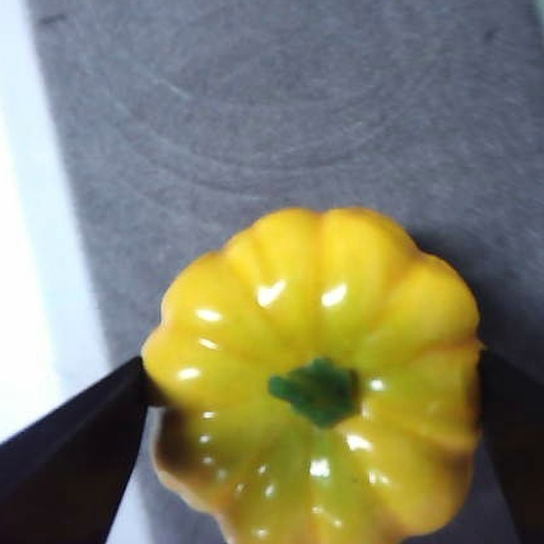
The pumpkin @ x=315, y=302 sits 2 centimetres from the gripper's fingertips.
